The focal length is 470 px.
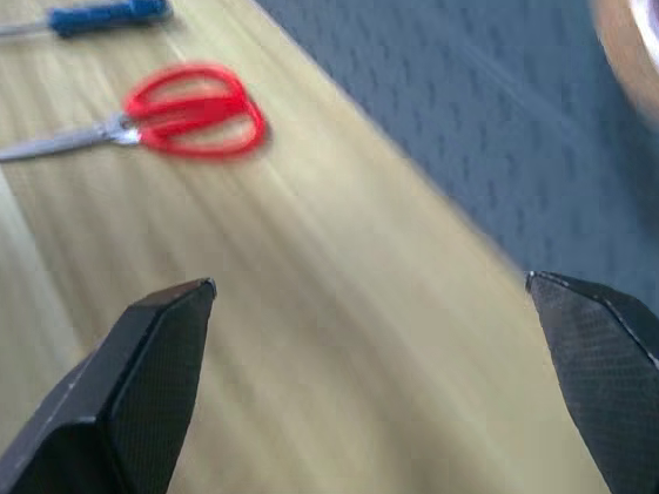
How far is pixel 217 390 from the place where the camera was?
211 mm

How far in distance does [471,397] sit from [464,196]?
0.127 meters

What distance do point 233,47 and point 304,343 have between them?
246mm

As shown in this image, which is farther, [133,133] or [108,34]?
[108,34]

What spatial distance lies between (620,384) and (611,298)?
0.015m

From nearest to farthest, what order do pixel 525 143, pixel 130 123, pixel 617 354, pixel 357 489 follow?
pixel 617 354
pixel 357 489
pixel 525 143
pixel 130 123

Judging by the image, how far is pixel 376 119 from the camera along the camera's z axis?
331 mm

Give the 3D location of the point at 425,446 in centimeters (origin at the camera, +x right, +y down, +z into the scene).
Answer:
(4.6, 9.6, 21.8)

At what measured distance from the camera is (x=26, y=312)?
0.701 feet

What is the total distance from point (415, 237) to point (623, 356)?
22.2 cm

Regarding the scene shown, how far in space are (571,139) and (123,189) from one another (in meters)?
0.242

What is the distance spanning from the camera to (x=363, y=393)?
226 mm

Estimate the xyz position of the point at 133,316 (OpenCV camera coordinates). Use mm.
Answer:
(-33, 12, 78)

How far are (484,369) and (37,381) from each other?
0.718 ft

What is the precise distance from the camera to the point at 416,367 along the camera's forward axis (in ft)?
0.787

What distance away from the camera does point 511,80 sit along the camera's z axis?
0.238 metres

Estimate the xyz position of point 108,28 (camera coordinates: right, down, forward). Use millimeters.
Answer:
(-165, -164, 342)

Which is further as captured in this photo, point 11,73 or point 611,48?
point 11,73

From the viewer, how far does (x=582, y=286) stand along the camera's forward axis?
3.42 inches

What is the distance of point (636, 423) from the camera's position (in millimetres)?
68

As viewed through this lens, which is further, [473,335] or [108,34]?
[108,34]

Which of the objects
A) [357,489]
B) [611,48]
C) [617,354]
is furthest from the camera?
[357,489]

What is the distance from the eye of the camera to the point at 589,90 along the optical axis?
209 mm
